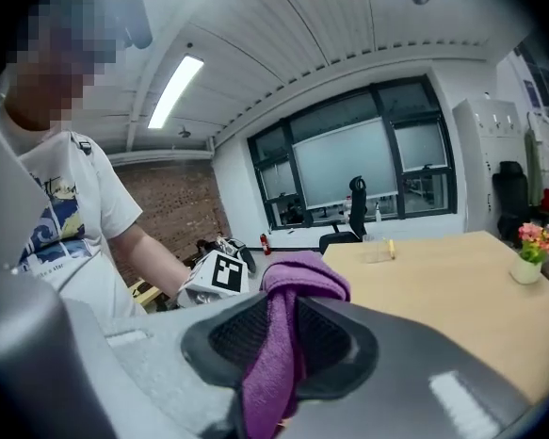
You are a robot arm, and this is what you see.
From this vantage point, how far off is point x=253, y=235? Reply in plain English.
In camera coordinates, point x=253, y=235 has a depth of 3.09 metres.

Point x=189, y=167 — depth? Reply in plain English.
The image puts point x=189, y=167 at a depth of 2.86 metres.

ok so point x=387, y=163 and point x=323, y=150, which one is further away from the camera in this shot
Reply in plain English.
Of the two, point x=387, y=163 and point x=323, y=150, the farther is point x=323, y=150.

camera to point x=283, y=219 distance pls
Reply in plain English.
The range from the camera to point x=283, y=219 is 2.98 metres.

